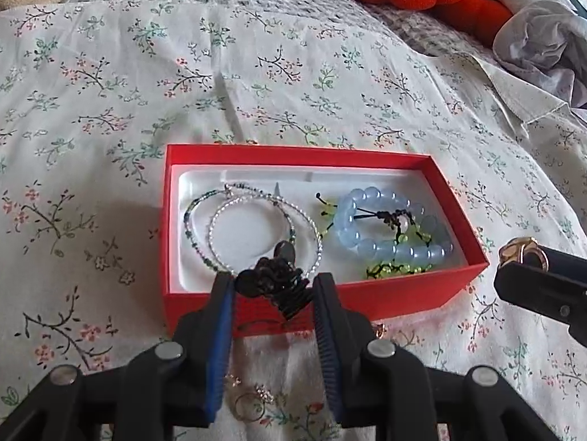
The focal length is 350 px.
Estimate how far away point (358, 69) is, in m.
0.419
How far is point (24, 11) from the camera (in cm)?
29.5
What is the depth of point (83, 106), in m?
0.295
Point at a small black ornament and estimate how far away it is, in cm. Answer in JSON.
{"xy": [276, 283], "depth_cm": 11.6}
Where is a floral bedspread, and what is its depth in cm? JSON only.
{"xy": [2, 180], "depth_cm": 20.3}
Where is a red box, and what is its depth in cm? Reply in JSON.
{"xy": [447, 193], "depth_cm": 20.9}
